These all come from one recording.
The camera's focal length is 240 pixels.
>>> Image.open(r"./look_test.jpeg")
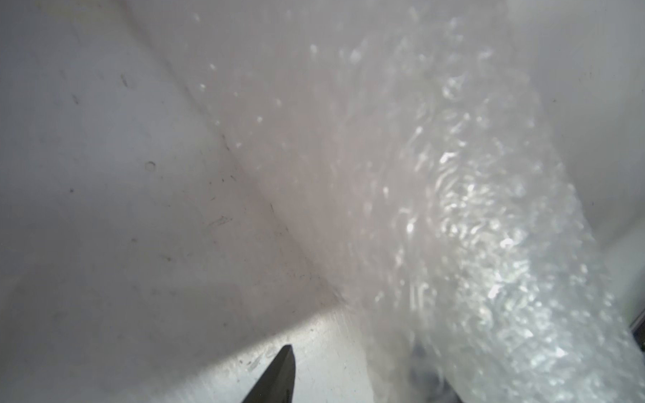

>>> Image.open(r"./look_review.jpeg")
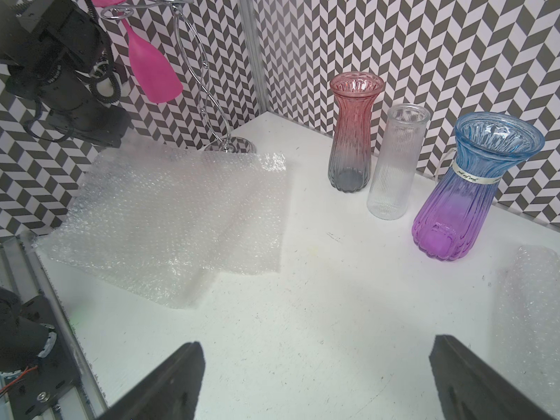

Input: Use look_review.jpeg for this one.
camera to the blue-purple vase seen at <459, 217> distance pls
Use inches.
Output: ~13.3 in
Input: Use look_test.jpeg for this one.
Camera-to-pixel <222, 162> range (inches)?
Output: ~4.2 in
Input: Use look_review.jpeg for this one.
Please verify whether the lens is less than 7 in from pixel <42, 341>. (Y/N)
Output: N
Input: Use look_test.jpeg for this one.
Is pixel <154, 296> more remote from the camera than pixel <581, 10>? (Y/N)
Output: N
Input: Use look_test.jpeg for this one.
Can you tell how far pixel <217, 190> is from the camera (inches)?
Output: ~4.2 in
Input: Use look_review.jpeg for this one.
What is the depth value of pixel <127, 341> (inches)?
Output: ~14.8 in
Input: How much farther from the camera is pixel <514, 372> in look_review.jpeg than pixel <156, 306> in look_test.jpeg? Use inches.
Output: 7.0 in
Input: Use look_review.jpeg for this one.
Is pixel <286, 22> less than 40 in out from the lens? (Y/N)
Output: Y
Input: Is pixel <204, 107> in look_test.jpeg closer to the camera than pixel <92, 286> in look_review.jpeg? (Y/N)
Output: Y
